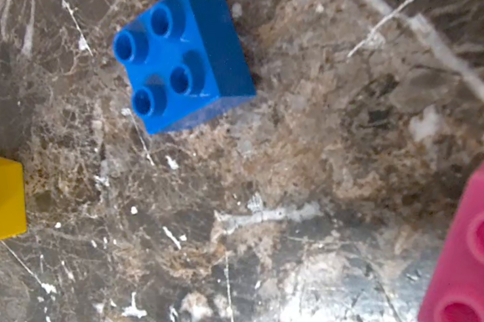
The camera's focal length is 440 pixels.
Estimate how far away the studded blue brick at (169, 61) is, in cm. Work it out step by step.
Physical size ~ 3.6 cm
Edges: (127, 76), (238, 39)
Apparent size = sqrt((238 - 127)**2 + (76 - 39)**2) = 117 px
Depth = focal length * physical size / apparent size = 440 * 3.6 / 117 = 13.5 cm
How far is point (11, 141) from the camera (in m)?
0.206
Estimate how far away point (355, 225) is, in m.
0.134
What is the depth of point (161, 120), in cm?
13.6
